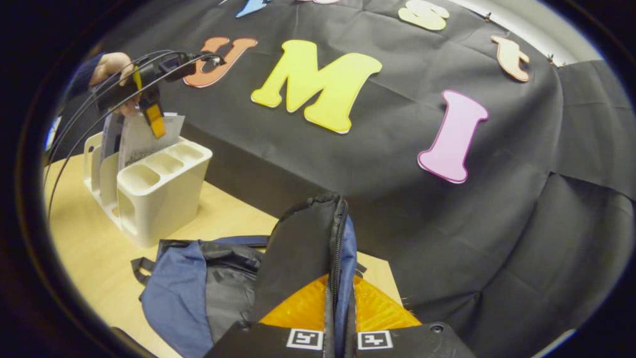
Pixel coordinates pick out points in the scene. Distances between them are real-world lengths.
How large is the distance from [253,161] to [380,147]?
0.394m

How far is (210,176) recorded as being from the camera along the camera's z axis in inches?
28.18

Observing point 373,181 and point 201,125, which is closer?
point 373,181

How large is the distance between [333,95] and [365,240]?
517 mm

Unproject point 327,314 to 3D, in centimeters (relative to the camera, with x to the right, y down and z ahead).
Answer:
(0.3, 7.3, 7.9)

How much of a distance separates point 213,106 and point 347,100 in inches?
19.96

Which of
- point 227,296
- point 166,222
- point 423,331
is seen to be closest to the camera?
point 423,331

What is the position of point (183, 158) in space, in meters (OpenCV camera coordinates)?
(-0.330, -0.067, 0.428)

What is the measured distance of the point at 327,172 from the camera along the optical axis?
0.597 metres

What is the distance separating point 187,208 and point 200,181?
0.255 ft

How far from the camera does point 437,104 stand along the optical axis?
0.503 metres

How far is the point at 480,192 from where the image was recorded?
1.554 ft

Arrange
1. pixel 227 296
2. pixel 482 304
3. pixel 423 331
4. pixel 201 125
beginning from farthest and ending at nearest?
1. pixel 201 125
2. pixel 482 304
3. pixel 227 296
4. pixel 423 331

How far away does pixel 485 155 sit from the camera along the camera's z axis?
45.7 cm

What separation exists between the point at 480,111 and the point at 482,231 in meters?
0.418

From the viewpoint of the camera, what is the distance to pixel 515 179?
0.424 metres

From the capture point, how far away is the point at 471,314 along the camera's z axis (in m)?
0.426

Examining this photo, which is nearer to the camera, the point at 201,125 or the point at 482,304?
the point at 482,304

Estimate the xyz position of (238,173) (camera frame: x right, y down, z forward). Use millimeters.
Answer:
(-270, -27, 675)

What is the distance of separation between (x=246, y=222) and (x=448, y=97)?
727mm

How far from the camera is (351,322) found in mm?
71

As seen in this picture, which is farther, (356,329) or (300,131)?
(300,131)

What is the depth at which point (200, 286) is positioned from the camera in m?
0.265
